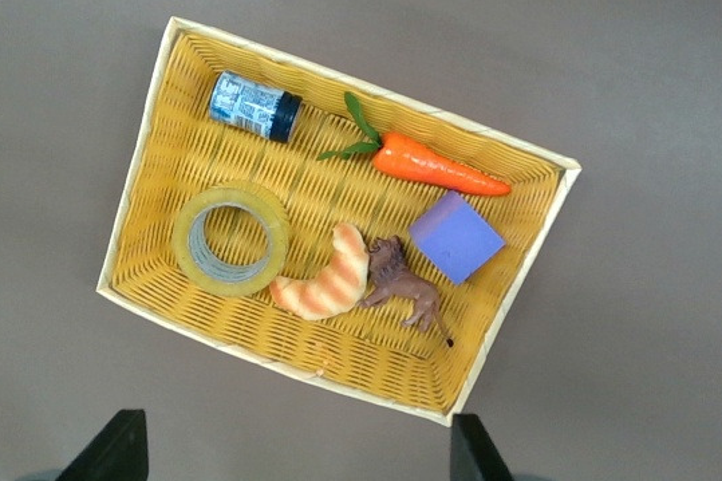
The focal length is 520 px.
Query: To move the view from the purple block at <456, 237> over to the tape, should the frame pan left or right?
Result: left
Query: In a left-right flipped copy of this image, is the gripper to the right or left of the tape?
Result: left
